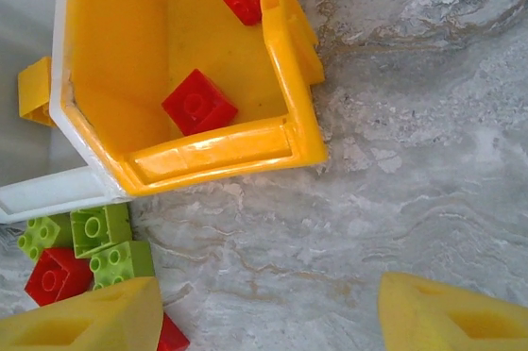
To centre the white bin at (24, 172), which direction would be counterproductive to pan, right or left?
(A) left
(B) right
(B) right
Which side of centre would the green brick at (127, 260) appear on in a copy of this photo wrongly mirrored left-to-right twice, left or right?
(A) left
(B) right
(A) left
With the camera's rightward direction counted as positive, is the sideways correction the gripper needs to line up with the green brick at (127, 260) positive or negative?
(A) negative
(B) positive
(A) negative
